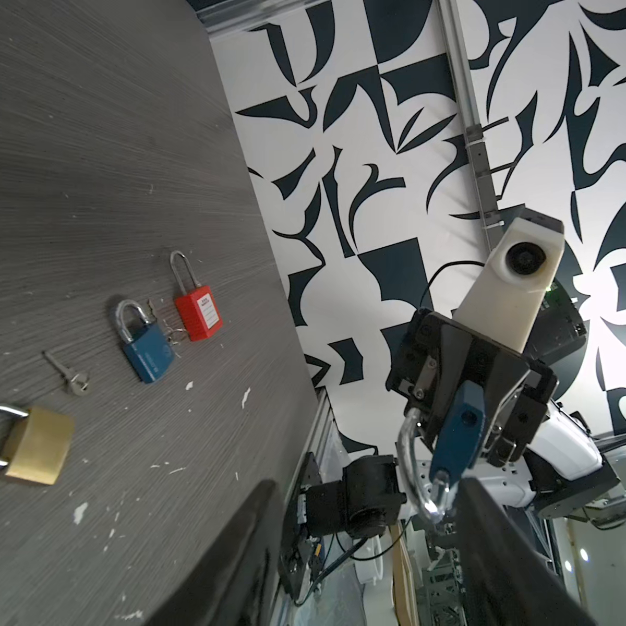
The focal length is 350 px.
Counting pixel columns from the left edge, does the red padlock @ 197,309 sit in a higher-numbered column than the small silver key @ 76,379?
1) yes
2) no
=> 1
For a vector drawn from the small silver key @ 76,379 to the red padlock @ 197,309 in image coordinates, does its horizontal component point right or left?
1) right
2) left
=> 1
If the true camera distance of the red padlock @ 197,309 were mistakenly recorded as the distance of the small silver key @ 76,379, would the recorded value for the small silver key @ 76,379 be too low or too high?
1) too low
2) too high
=> 2
Gripper shoves the brass padlock @ 37,444 sideways, camera view: which way does it go, right or left?
1) right
2) left
=> 2
